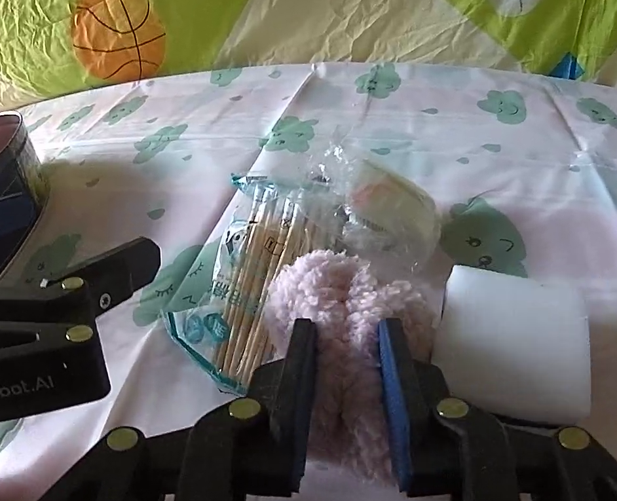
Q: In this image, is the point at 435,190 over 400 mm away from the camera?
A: No
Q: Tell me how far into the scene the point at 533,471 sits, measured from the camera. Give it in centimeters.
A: 6.3 cm
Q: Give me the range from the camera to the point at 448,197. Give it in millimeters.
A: 221 mm
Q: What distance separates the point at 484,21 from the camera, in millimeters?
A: 324 mm
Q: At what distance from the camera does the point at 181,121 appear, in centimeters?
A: 35.5 cm
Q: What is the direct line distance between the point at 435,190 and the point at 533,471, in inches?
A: 7.3 in
